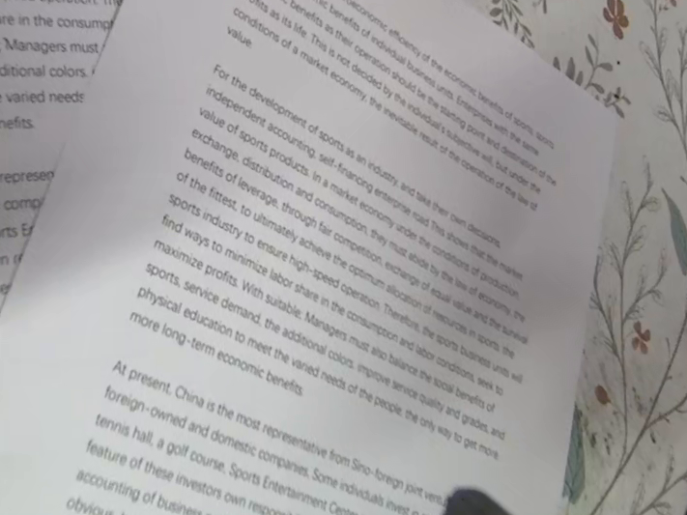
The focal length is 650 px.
between the surface at (x=14, y=383) and the surface at (x=578, y=358) which is further from camera
The surface at (x=578, y=358).
ok so the surface at (x=210, y=151) and the surface at (x=649, y=100), which one is further away from the camera in this shot
The surface at (x=649, y=100).
How far from the camera would you say the surface at (x=464, y=364) is? A rough figure will do.
25 centimeters.
Checking: how far is the surface at (x=601, y=200) from my camera right now? A rough figure will do.
30 centimeters.
Straight-line distance, the surface at (x=14, y=383) to the surface at (x=601, y=200)? A rough figure will do.
24 centimeters.
Depth estimate for the surface at (x=15, y=481), please. A rough figure will do.
15 centimeters.
how far apart the surface at (x=210, y=151) and the surface at (x=578, y=358)
A rough figure will do.
17 centimeters.
